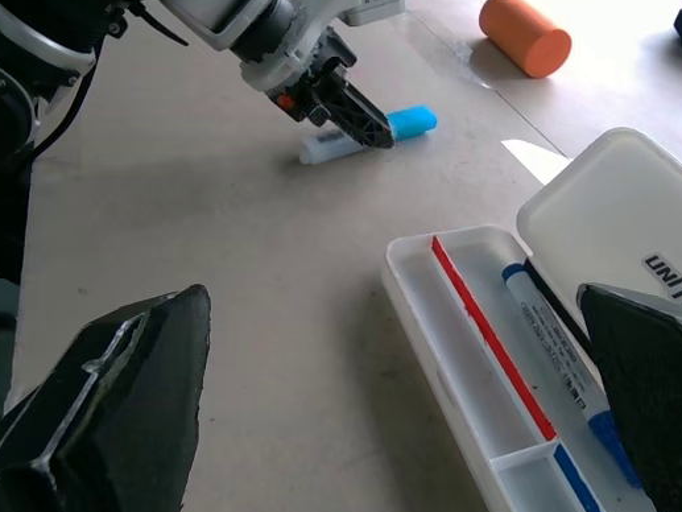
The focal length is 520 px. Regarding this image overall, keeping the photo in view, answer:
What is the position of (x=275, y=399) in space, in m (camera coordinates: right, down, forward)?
(-0.032, 0.068, 0.249)

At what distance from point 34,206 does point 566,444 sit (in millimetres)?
335

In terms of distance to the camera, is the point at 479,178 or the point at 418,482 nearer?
the point at 418,482

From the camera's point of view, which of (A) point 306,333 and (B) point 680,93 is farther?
(B) point 680,93

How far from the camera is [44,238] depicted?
31.1 centimetres

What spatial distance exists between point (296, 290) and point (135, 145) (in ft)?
0.594

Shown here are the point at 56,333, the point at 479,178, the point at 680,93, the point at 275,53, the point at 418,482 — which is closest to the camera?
the point at 418,482

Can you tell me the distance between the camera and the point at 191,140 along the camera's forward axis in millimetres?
385

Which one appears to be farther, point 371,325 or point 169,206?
point 169,206

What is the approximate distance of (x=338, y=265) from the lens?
30.9 centimetres

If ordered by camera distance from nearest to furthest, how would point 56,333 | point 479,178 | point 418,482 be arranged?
1. point 418,482
2. point 56,333
3. point 479,178

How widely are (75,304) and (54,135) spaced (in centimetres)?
15.4

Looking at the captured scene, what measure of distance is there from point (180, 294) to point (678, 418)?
0.255 ft

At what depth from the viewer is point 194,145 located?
382mm

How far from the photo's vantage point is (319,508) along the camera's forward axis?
215mm

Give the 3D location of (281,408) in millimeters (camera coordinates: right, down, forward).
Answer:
(-28, 72, 246)

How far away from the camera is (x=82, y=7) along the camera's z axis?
0.262 metres

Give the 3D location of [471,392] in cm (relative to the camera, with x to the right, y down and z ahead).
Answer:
(6.3, 6.6, 25.1)

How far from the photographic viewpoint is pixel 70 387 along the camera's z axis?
63mm

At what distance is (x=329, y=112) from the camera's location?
0.354 metres

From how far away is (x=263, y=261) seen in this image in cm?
30.9

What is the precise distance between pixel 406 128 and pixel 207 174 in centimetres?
15.3

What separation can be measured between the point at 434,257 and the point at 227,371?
0.137 meters
